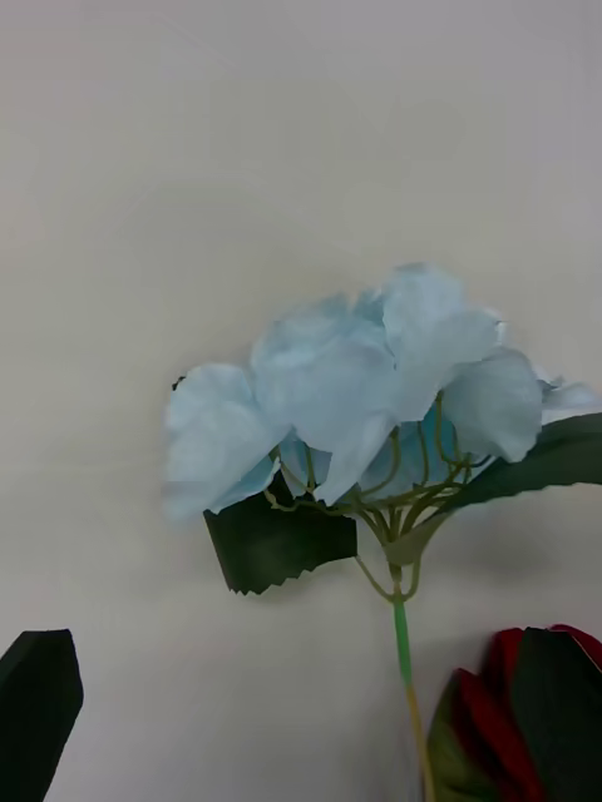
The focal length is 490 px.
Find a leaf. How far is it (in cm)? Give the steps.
Pixel: (251, 544)
Edges: (218, 557), (342, 516)
Apparent size = sqrt((342 - 218)^2 + (557 - 516)^2) = 131 px
Physical size ≈ 4.9 cm
Depth = focal length * physical size / apparent size = 490 * 4.9 / 131 = 18.3 cm
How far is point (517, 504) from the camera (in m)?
0.24
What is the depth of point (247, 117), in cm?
22.8
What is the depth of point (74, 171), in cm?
20.9
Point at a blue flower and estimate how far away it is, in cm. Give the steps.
Pixel: (218, 444)
Edges: (226, 365), (226, 505)
Apparent size = 505 - 365 = 140 px
Physical size ≈ 4.2 cm
Depth = focal length * physical size / apparent size = 490 * 4.2 / 140 = 14.7 cm
